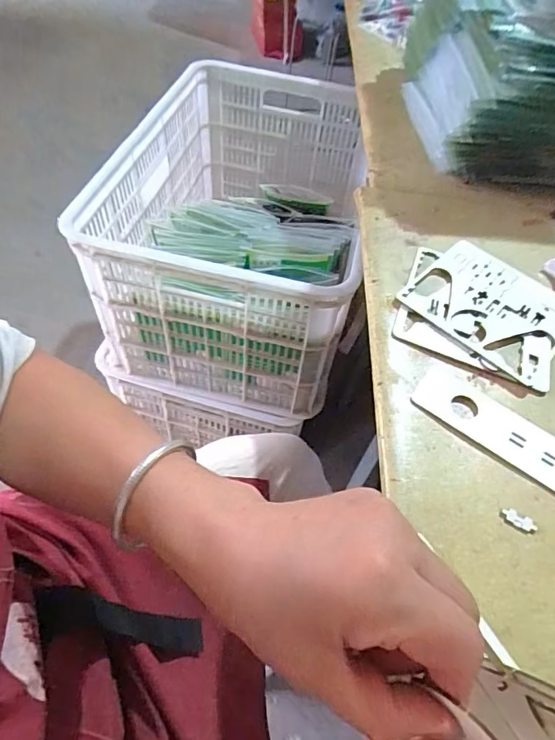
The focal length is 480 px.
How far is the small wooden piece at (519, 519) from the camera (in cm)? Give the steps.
Edge pixels: (500, 512), (537, 530)
Real size ≈ 3.0 cm
Apparent size = √((537 - 500)² + (530 - 512)²) = 41 px
Distance = focal length × real size / apparent size = 480 × 3.0 / 41 = 35.1 cm
